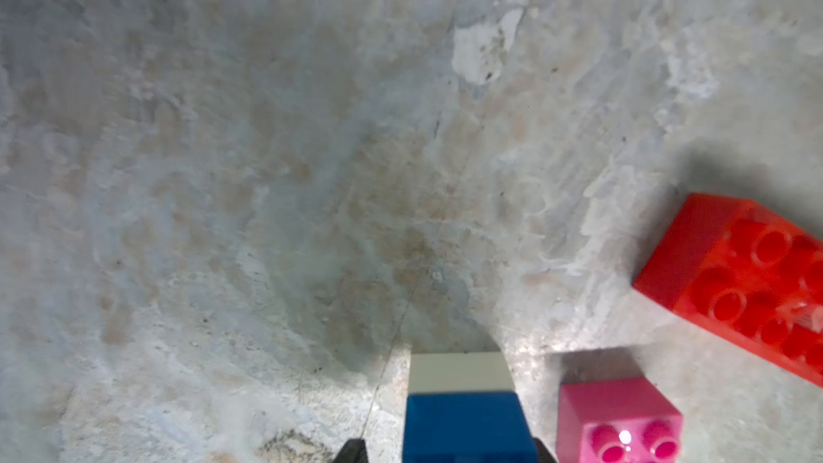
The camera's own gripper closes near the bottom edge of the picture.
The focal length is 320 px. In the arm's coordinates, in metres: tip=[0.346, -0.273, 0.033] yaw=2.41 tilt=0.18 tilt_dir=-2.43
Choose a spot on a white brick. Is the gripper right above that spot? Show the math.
White brick: at (456, 372)
Spot straight below the gripper: (441, 453)
Error right in the image: about 0.005 m
Error up in the image: about 0.017 m
Image right, in the arm's axes = (cos(yaw), sin(yaw)) = (cos(2.41), sin(2.41)) = (-0.744, 0.668)
Image up, in the arm's axes = (-sin(yaw), cos(yaw)) = (-0.668, -0.744)
Move = error right * image right + error up * image up = 0.005 * (-0.744, 0.668) + 0.017 * (-0.668, -0.744) = (-0.015, -0.009) m
New position = tip + move = (0.346, -0.273) + (-0.015, -0.009) = (0.331, -0.282) m
Distance to move = sqrt((-0.015)^2 + (-0.009)^2) = 0.017 m
Lined up (within 0.02 m)? 0.017 < 0.02, so yes
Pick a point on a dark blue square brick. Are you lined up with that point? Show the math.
Dark blue square brick: at (464, 440)
Spot straight below the gripper: (441, 453)
Error right in the image: about 0.006 m
Error up in the image: about 0.013 m
Image right, in the arm's axes = (cos(yaw), sin(yaw)) = (cos(2.41), sin(2.41)) = (-0.744, 0.668)
Image up, in the arm's axes = (-sin(yaw), cos(yaw)) = (-0.668, -0.744)
Move = error right * image right + error up * image up = 0.006 * (-0.744, 0.668) + 0.013 * (-0.668, -0.744) = (-0.013, -0.006) m
New position = tip + move = (0.346, -0.273) + (-0.013, -0.006) = (0.333, -0.279) m
Distance to move = sqrt((-0.013)^2 + (-0.006)^2) = 0.014 m
Lined up (within 0.02 m)? 0.014 < 0.02, so yes
